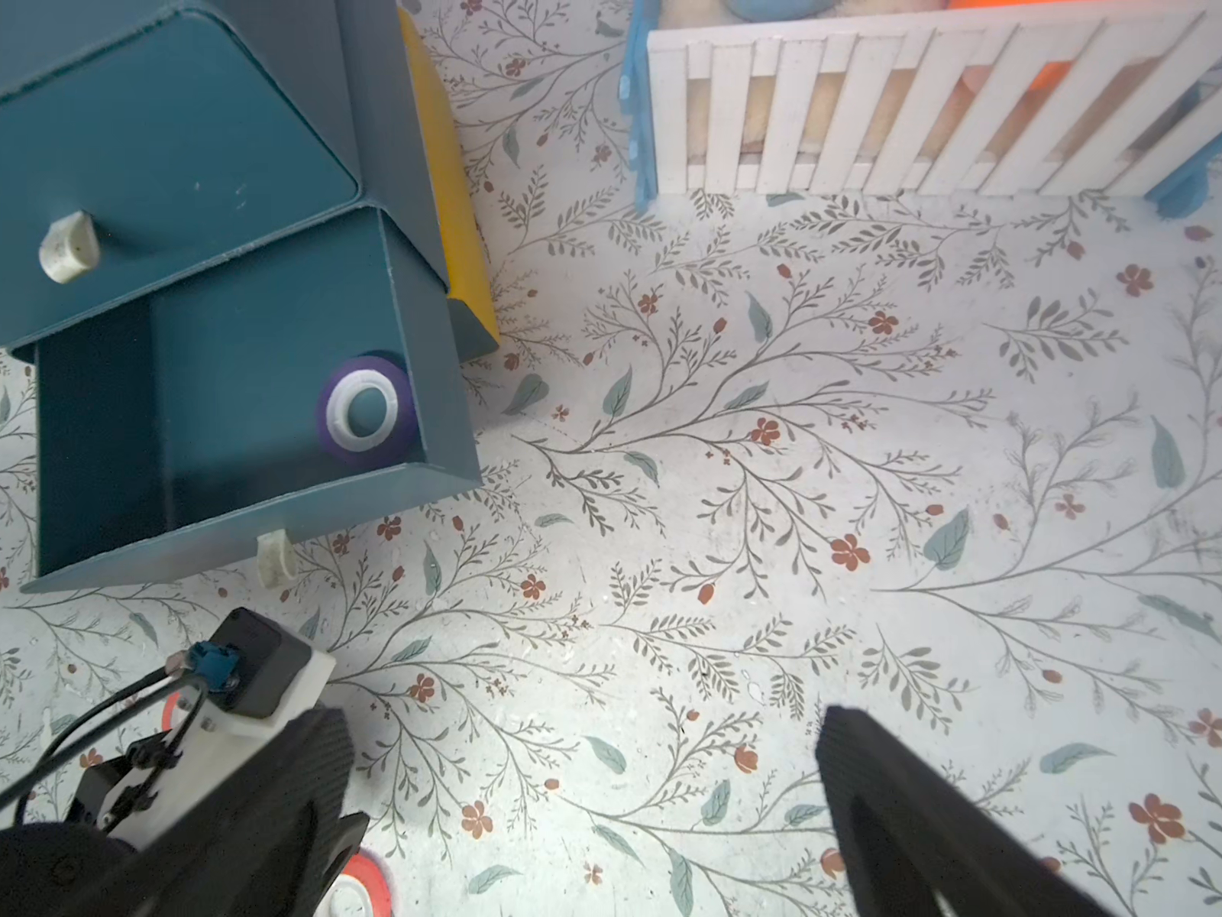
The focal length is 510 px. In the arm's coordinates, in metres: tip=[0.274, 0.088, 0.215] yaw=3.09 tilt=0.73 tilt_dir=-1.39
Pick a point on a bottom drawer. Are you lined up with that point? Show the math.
Bottom drawer: pixel (184, 460)
Where the gripper would land, going straight down: (660, 637)
Offset right in the image ≈ -0.255 m
Offset up in the image ≈ 0.088 m
Image right, in the arm's axes = (cos(yaw), sin(yaw)) = (cos(3.09), sin(3.09)) = (-0.999, 0.052)
Image up, in the arm's axes = (-sin(yaw), cos(yaw)) = (-0.052, -0.999)
Move = offset right × image right + offset up × image up = -0.255 × (-0.999, 0.052) + 0.088 × (-0.052, -0.999) = (0.250, -0.101) m
Goal = tip + move = (0.274, 0.088) + (0.250, -0.101) = (0.524, -0.013) m
Length of the move = √(0.250² + (-0.101)²) = 0.270 m
Lined up (within 0.02 m)? 0.270 ≥ 0.02, so no
